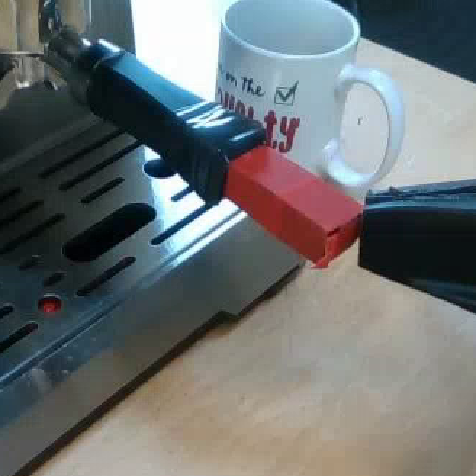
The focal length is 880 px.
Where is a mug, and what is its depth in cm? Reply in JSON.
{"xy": [261, 74], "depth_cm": 49.2}
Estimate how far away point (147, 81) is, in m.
0.326
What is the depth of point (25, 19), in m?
0.335
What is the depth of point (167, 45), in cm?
67.4
